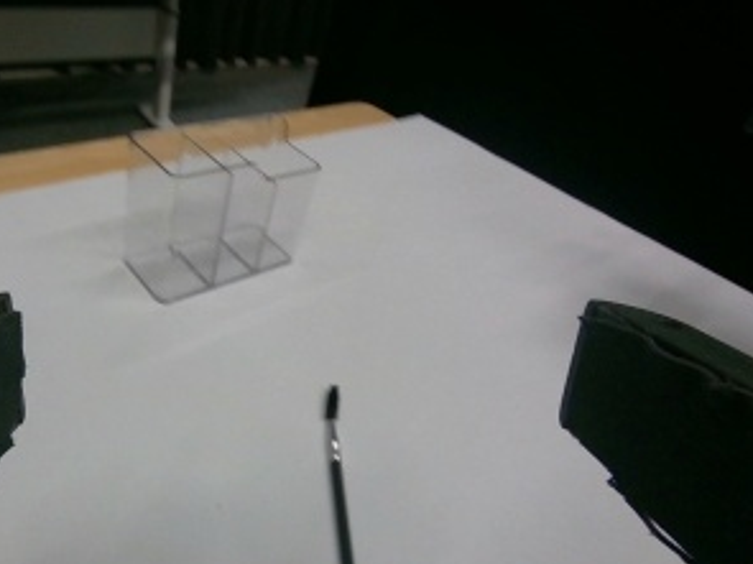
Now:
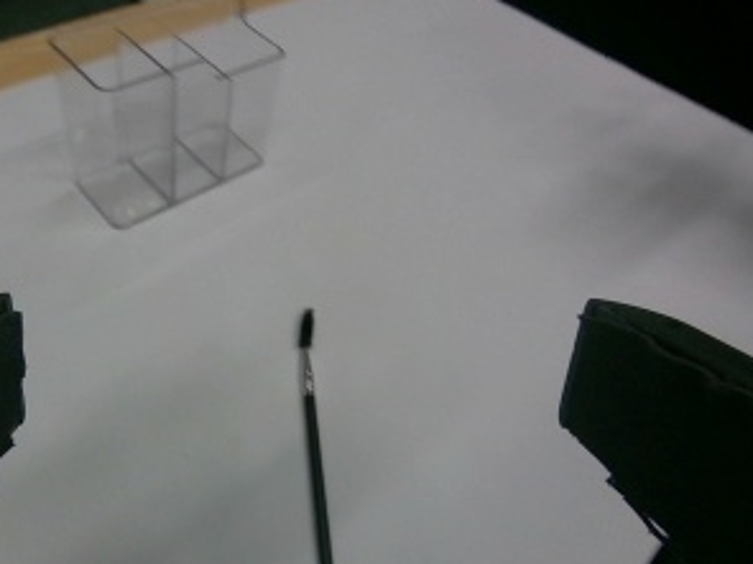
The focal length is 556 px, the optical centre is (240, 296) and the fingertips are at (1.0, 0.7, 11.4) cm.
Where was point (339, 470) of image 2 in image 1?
[365, 533]
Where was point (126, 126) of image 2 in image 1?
[176, 217]
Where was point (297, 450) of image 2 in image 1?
[324, 511]
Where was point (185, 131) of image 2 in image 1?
[228, 226]
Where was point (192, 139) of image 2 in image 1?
[230, 236]
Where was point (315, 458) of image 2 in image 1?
[341, 519]
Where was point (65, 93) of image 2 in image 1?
[131, 183]
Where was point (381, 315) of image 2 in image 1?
[400, 396]
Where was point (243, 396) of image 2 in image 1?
[273, 458]
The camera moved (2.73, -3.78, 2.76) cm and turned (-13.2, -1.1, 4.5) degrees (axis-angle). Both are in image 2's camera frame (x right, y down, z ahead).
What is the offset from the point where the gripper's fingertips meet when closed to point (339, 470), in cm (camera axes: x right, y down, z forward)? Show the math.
Match in image 1: (365, 533)
Lens distortion: small
Corrected for the turn = (365, 533) rotated by (13.2, 1.1, -4.5) degrees = (380, 384)
Shift in y = 384 - 470 = -86 px
Pixels from centre = 384 - 296 = 88 px
Depth = (focal length × move down - pixels from centre × move ahead) / shift = (556 × (-3.78) - 88 × 2.76) / (-86) = (-2101.68 - 242.88) / (-86) = -2344.56 / (-86) = 27.3 cm
Right of the camera = (x - centre x) × depth / focal length = (339 - 240) × 27.3 / 556 = 4.9 cm
Down from the camera = (y - centre y) × depth / focal length = (470 - 296) × 27.3 / 556 = 8.5 cm
Offset = (right, down, depth) - fingertips = (4.9, 8.5, 27.3) - (1.0, 0.7, 11.4) = (3.9, 7.8, 15.9) cm
Is that point where the fingertips would close? no
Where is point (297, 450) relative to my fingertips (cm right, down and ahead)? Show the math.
Match in image 1: (324, 511)
Lens distortion: small
Corrected for the turn = (324, 511) rotated by (13.2, 1.1, -4.5) degrees = (341, 367)
Shift in y = 367 - 450 = -83 px
Pixels from centre = 367 - 296 = 71 px
Depth = (focal length × move down - pixels from centre × move ahead) / shift = (556 × (-3.78) - 71 × 2.76) / (-83) = (-2101.68 - 195.96) / (-83) = -2297.64 / (-83) = 27.7 cm
Right of the camera = (x - centre x) × depth / focal length = (297 - 240) × 27.7 / 556 = 2.8 cm
Down from the camera = (y - centre y) × depth / focal length = (450 - 296) × 27.7 / 556 = 7.7 cm
Offset = (right, down, depth) - fingertips = (2.8, 7.7, 27.7) - (1.0, 0.7, 11.4) = (1.8, 7.0, 16.3) cm
Is that point where the fingertips would close? no
